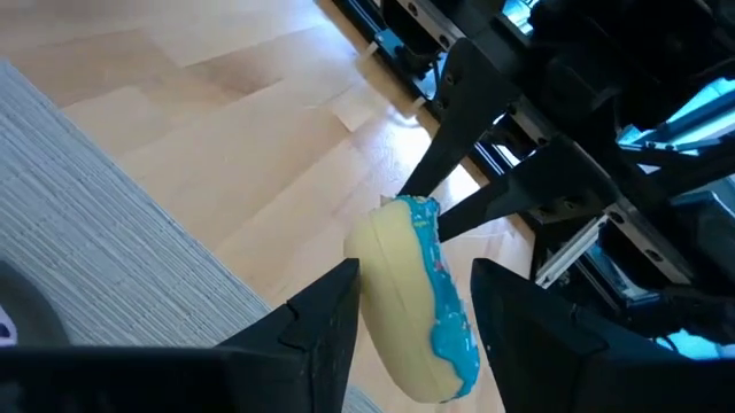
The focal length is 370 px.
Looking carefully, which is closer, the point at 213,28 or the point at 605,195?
the point at 605,195

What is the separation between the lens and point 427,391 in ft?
0.35

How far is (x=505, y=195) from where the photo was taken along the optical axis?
0.14 metres

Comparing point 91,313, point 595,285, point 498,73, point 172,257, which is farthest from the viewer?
point 595,285

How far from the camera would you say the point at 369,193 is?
41.0 centimetres

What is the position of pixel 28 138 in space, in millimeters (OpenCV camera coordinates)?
(-216, -45, 232)

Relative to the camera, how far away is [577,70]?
0.12 m

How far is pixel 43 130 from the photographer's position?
23.9cm

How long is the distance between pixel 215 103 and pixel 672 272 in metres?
0.34

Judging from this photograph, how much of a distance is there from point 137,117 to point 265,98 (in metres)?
0.13

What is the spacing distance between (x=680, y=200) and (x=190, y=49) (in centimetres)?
38.2

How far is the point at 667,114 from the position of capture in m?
0.12

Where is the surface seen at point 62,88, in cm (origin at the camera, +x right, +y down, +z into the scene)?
(-21.6, -8.5, 25.8)

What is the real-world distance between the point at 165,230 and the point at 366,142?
0.26 meters

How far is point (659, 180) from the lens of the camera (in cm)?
50.1

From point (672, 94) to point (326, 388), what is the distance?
13.9 cm

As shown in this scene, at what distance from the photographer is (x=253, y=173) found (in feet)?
1.07

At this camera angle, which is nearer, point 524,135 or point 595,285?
point 524,135

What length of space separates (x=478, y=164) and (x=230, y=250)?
1.437 feet

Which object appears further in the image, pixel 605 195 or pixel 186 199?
pixel 186 199

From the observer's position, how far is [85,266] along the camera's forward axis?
0.721 feet

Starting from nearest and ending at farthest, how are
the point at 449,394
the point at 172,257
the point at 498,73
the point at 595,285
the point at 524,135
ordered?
1. the point at 449,394
2. the point at 498,73
3. the point at 524,135
4. the point at 172,257
5. the point at 595,285

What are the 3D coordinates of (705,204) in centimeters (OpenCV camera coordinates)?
(11.1, -0.2, 12.2)
